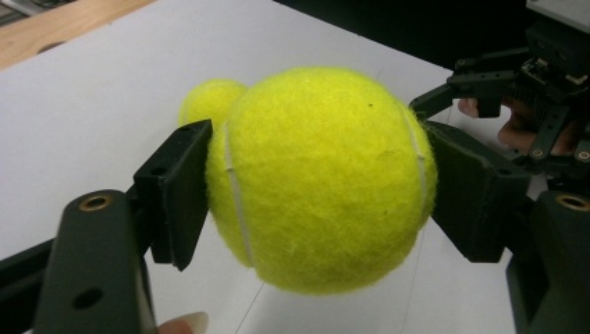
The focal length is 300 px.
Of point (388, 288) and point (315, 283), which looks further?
point (388, 288)

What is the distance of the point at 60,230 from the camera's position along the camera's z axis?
0.06 m

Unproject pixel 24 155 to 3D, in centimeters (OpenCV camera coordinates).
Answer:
(-20.3, -0.9, 22.4)

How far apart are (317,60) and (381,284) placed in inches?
10.67

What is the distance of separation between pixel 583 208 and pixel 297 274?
69 mm

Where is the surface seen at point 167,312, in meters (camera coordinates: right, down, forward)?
(-0.074, 0.085, 0.175)

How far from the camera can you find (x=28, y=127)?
0.788 ft

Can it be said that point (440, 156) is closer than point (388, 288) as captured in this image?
Yes

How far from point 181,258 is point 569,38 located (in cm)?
27.1

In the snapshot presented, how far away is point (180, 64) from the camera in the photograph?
1.060 ft

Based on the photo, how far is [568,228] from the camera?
6.1 centimetres

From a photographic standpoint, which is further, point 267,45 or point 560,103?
point 267,45

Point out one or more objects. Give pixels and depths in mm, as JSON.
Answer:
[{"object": "held tennis ball", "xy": [323, 176], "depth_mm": 76}]

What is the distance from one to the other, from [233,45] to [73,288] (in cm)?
35.6

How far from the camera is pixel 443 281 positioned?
0.22 meters

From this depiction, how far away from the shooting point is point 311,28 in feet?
1.39

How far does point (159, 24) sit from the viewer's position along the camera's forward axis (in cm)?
36.5

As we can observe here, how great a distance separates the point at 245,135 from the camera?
0.268 ft
